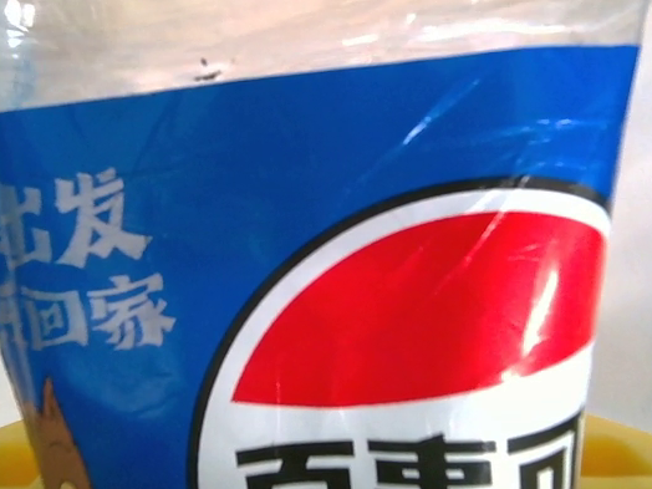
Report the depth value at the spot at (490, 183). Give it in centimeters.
Maybe 4.7 cm.
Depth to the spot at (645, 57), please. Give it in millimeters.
It's roughly 567 mm from the lens.
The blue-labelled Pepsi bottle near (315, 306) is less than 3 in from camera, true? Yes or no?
Yes
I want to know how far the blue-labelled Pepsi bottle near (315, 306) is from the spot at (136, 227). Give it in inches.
~0.7 in
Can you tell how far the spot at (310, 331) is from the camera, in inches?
It's about 1.8 in away.
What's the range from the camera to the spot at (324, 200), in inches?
About 1.8 in from the camera.
